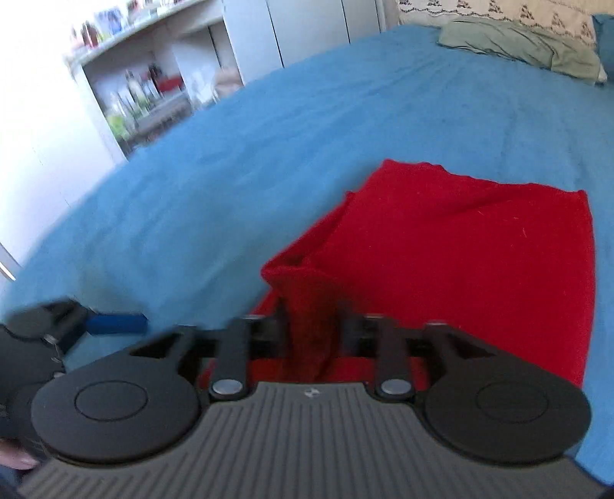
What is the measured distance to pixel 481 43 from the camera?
24.75 inches

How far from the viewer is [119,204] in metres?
0.37

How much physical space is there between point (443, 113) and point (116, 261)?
1.638 feet

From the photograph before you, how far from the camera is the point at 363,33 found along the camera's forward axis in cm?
114.3

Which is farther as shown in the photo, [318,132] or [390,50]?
[390,50]

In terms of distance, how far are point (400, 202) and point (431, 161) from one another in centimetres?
12.2

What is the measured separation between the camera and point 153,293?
23.5 centimetres

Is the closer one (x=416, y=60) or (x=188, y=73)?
(x=416, y=60)

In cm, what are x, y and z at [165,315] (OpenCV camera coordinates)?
(-12.5, 6.3, 21.4)

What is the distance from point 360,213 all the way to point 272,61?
0.87 meters

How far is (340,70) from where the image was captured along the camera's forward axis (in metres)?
0.63

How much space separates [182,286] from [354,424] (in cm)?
22.3

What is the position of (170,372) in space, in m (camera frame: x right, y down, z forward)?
(-0.035, 0.032, 0.058)

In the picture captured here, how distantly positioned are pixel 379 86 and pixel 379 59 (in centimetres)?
27.6

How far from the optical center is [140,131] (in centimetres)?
83.7

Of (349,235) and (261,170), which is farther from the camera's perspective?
(261,170)

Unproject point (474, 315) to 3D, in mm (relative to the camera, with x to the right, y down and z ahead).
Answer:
(96, 44, 145)

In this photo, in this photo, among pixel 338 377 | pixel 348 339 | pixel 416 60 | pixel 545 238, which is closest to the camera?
pixel 348 339

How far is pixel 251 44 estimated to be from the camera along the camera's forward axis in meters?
0.72

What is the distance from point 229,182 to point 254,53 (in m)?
0.67

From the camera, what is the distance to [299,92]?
533 millimetres

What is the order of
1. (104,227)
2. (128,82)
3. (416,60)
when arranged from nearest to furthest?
(104,227) → (416,60) → (128,82)

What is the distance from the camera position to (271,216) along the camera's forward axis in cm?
27.5
